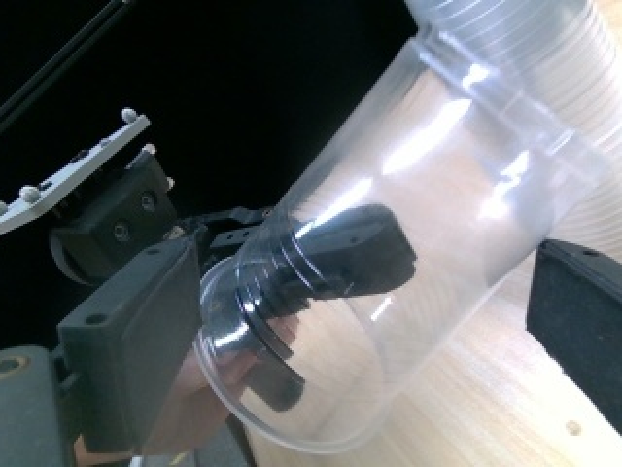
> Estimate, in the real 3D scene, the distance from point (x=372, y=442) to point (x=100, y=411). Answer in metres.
0.214 m
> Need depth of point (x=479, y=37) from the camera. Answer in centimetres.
14.4 cm
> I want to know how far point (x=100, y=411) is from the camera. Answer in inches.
2.6 in
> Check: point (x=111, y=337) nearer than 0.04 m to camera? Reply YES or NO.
NO
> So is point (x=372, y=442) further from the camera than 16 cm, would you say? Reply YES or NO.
YES
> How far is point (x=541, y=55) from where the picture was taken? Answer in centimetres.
14.2 cm
